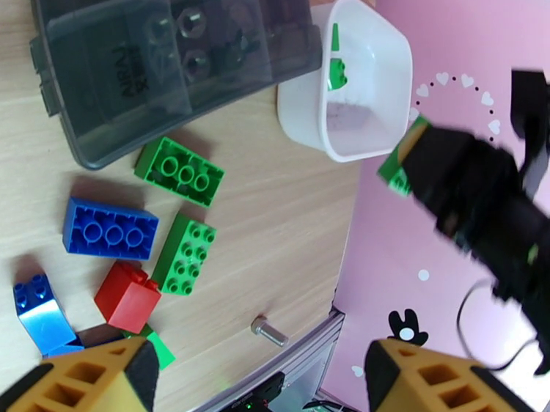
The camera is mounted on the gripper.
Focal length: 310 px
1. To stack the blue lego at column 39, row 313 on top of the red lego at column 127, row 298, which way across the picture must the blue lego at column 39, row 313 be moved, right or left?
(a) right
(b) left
a
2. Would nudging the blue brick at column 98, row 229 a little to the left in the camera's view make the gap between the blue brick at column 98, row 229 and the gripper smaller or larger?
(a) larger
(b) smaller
a
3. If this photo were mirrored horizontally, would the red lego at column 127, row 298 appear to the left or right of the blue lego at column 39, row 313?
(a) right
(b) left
b
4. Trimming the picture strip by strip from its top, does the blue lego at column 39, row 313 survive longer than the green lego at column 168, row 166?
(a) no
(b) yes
b
